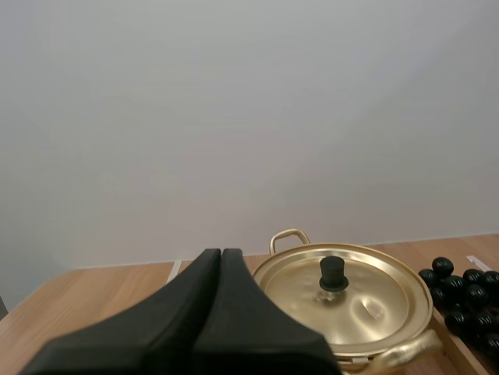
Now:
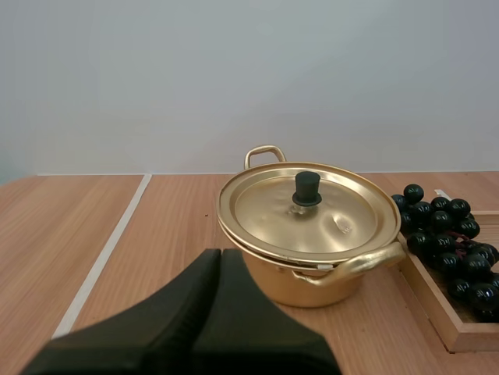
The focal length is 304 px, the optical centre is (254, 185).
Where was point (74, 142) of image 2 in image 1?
[110, 236]
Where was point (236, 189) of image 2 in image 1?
[264, 276]
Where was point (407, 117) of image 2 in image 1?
[423, 186]
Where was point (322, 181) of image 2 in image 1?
[347, 262]
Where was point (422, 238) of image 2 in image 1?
[461, 317]
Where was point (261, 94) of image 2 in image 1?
[280, 178]
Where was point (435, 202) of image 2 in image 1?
[467, 275]
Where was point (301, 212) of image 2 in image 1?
[329, 298]
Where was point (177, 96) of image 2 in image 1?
[203, 187]
